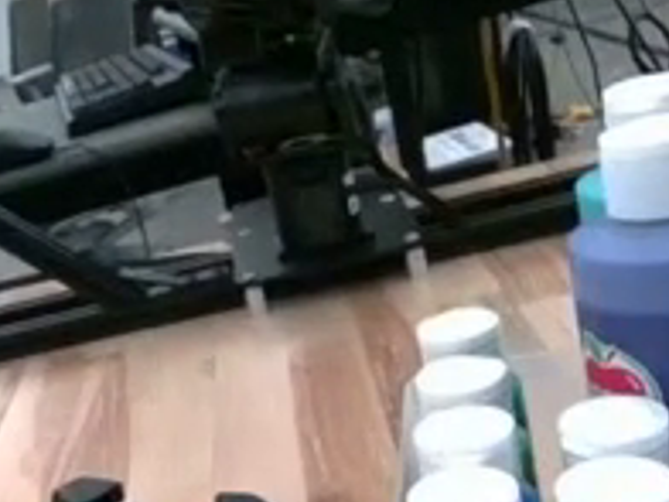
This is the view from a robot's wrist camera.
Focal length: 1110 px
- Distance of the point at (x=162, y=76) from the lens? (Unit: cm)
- around 122.4 cm
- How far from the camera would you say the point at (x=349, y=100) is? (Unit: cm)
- around 73.5 cm
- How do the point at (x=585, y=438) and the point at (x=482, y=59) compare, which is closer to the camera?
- the point at (x=585, y=438)
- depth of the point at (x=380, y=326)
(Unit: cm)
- around 68.4 cm
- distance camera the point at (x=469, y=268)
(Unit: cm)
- around 74.5 cm
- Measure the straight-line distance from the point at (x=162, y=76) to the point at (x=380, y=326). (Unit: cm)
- around 62.7 cm
